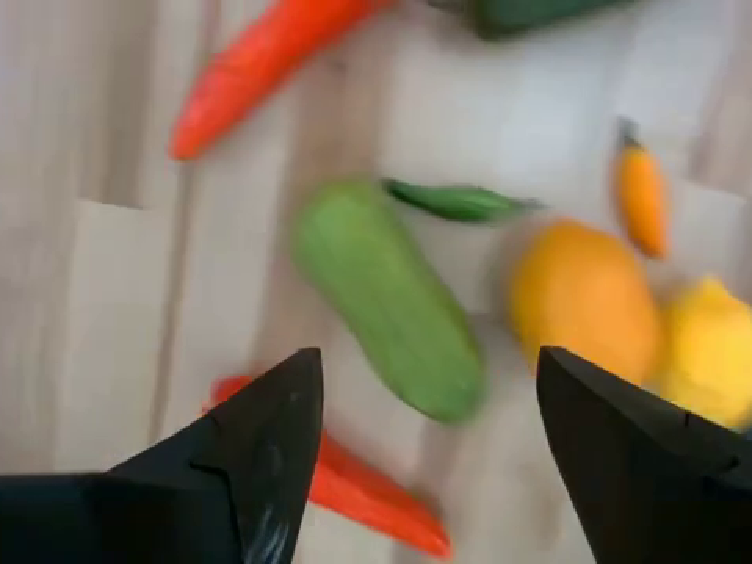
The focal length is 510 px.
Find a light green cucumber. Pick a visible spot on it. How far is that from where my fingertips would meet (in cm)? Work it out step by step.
Where the fingertips would meet: at (433, 371), depth ≈ 10.9 cm
Light green cucumber: at (386, 298), depth ≈ 19.7 cm
Ahead = object depth − fingertip depth = 19.7 − 10.9 = 8.8 cm
Right of the fingertips ≈ -1.0 cm
Down from the fingertips ≈ -1.3 cm
Straight-line distance = √(ahead² + right² + down²) = √(8.8² + (-1.0)² + (-1.3)²) = 9.0 cm
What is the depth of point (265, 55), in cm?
18.8
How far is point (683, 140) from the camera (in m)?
0.225
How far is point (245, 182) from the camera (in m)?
0.223
